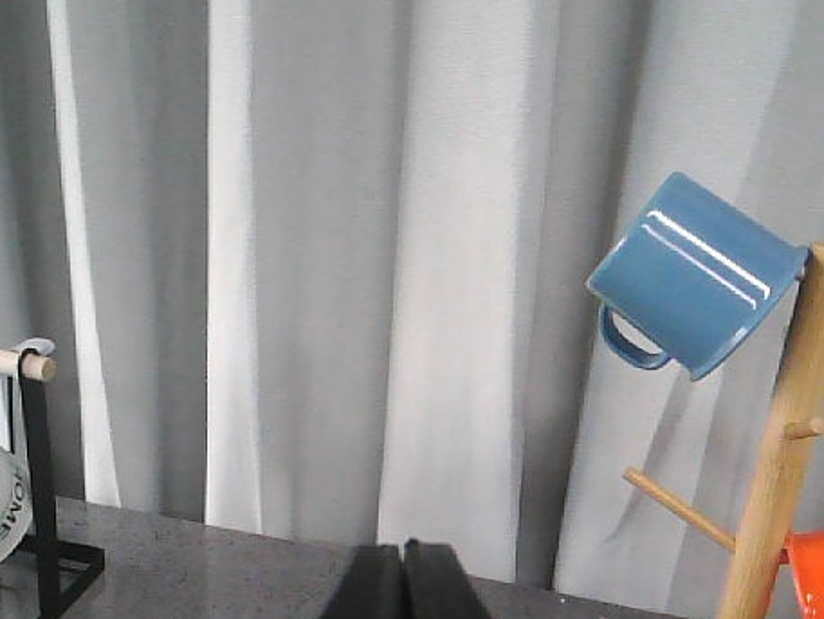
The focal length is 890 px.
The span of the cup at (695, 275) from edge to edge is 6.6 centimeters.
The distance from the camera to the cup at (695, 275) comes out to 37.2 centimeters.
